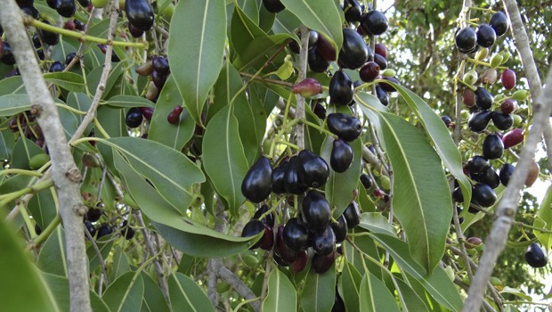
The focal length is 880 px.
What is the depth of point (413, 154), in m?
0.511
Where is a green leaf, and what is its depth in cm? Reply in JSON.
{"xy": [418, 189], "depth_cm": 49.8}
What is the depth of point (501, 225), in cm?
31.8
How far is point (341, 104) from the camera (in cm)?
52.2
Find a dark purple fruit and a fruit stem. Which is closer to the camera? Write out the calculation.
Dark purple fruit: at (257, 181), depth ~ 47.7 cm
Fruit stem: at (80, 35), depth ~ 42.3 cm
Compare the depths: 42.3 < 47.7
Closer: fruit stem
